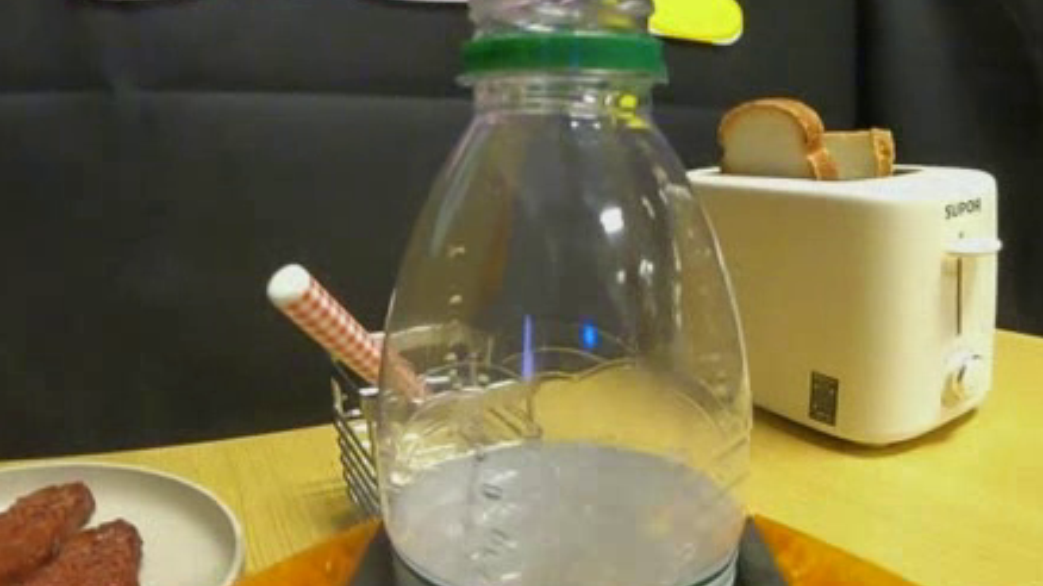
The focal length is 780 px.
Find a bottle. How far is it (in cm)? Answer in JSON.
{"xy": [565, 368], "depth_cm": 10.3}
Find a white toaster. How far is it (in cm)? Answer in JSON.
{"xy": [860, 256], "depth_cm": 37.5}
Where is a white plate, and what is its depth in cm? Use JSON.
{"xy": [151, 499], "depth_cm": 30.6}
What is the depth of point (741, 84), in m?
0.791
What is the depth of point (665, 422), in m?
0.106
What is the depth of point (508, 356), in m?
0.104
